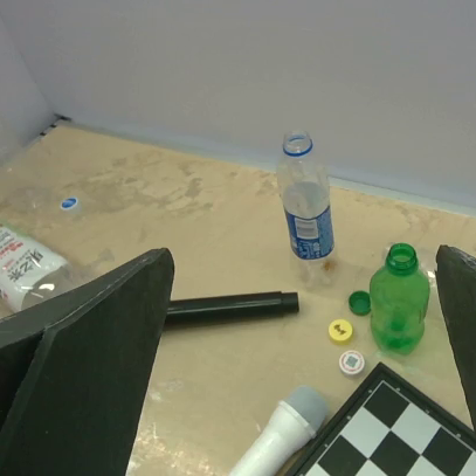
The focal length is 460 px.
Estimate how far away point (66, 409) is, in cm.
8.5
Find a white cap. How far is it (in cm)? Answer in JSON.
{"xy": [350, 361], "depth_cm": 51.9}
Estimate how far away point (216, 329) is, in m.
0.58
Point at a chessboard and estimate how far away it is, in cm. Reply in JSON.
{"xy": [388, 432], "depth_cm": 45.2}
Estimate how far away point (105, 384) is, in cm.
10.2
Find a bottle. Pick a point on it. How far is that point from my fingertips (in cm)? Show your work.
Where the fingertips would meet: pixel (301, 257), depth ≈ 14.9 cm
Bottle: pixel (399, 288), depth ≈ 44.7 cm
Forward = object depth − fingertip depth = 44.7 − 14.9 = 29.8 cm
Right of the fingertips ≈ 9.2 cm
Down from the fingertips ≈ 6.5 cm
Total distance = √(forward² + right² + down²) = √(29.8² + 9.2² + 6.5²) = 31.9 cm
